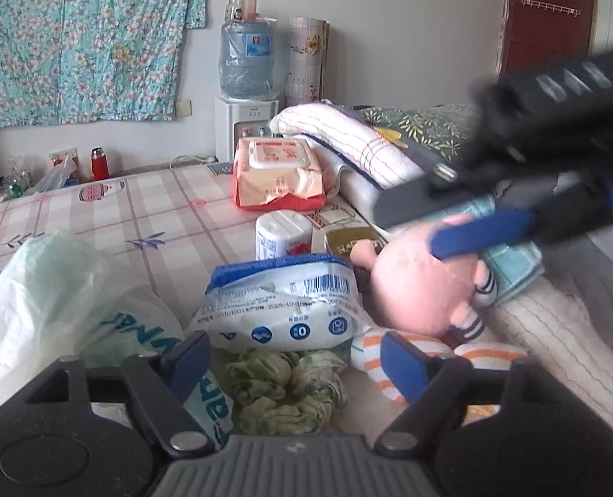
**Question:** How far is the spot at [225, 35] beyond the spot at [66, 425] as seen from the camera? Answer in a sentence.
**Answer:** Taking the spot at [66, 425] as the reference, the spot at [225, 35] is farther away by 1.48 meters.

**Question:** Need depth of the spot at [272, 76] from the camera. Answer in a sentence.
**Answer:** The camera sees the spot at [272, 76] at a depth of 1.68 meters.

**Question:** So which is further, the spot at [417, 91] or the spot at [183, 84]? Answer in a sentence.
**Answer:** Of the spot at [417, 91] and the spot at [183, 84], the one sitting further away is the spot at [417, 91].

